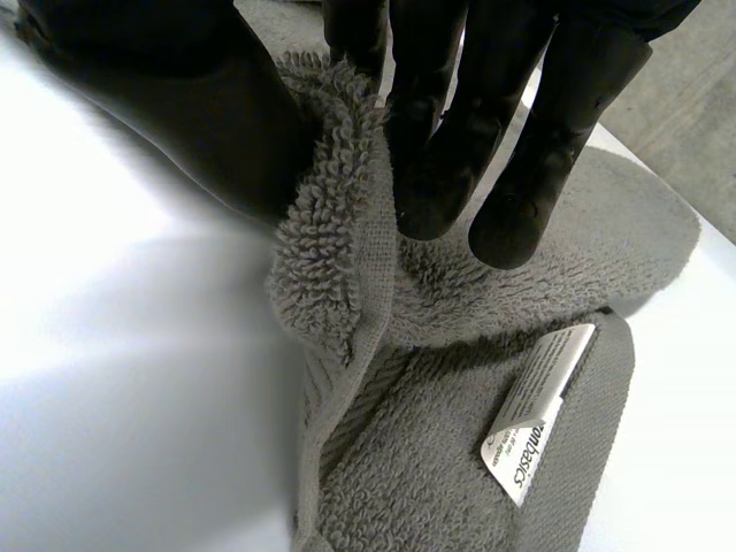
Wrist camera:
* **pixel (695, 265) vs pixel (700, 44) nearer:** Pixel (695, 265)
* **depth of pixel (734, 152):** 549 mm
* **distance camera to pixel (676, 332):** 375 mm
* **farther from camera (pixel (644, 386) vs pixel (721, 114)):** Pixel (721, 114)
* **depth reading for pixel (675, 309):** 394 mm
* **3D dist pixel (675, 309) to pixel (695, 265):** 103 mm
